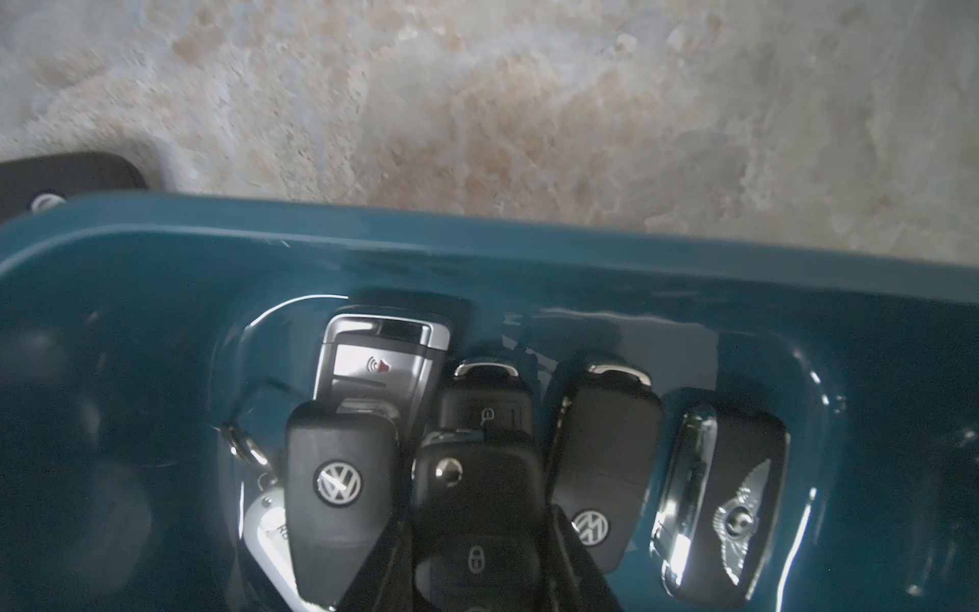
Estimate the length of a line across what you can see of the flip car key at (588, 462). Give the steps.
Physical size ≈ 3.4 cm
Edge pixels: (551, 454), (650, 477)
Size in pixels = √((650 - 551)² + (477 - 454)²) = 102 px
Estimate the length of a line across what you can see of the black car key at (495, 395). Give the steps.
Physical size ≈ 3.1 cm
Edge pixels: (438, 392), (531, 397)
Size in pixels = √((531 - 438)² + (397 - 392)²) = 93 px
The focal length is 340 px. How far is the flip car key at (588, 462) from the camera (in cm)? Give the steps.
Depth = focal length × physical size / size in pixels = 340 × 3.4 / 102 = 11.3 cm
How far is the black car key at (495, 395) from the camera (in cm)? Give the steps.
Depth = focal length × physical size / size in pixels = 340 × 3.1 / 93 = 11.3 cm
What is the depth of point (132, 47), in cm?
11.5
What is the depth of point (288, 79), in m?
0.116
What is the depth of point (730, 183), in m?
0.121
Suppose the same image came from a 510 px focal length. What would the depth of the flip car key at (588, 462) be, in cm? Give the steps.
Depth = focal length × physical size / size in pixels = 510 × 3.4 / 102 = 17.0 cm
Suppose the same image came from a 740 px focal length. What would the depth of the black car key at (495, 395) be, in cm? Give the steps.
Depth = focal length × physical size / size in pixels = 740 × 3.1 / 93 = 24.7 cm
